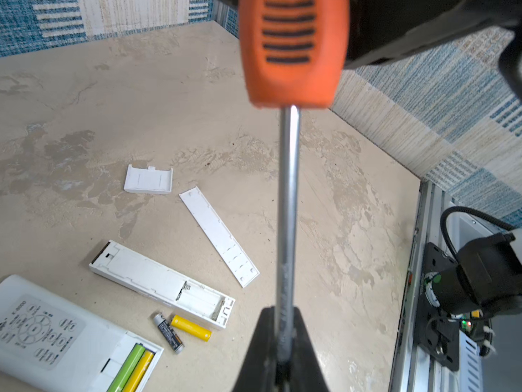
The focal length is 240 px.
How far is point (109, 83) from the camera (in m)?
0.410
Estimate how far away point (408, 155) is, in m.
0.627
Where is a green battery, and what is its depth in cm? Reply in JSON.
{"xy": [116, 386], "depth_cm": 21.0}
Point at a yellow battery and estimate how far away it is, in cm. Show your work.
Location: (180, 323)
Edges: (172, 319), (210, 337)
Apparent size = √((210 - 172)² + (337 - 319)²) = 42 px
Actual size ≈ 4.3 cm
Depth = focal length × actual size / apparent size = 240 × 4.3 / 42 = 24.6 cm
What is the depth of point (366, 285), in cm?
37.8
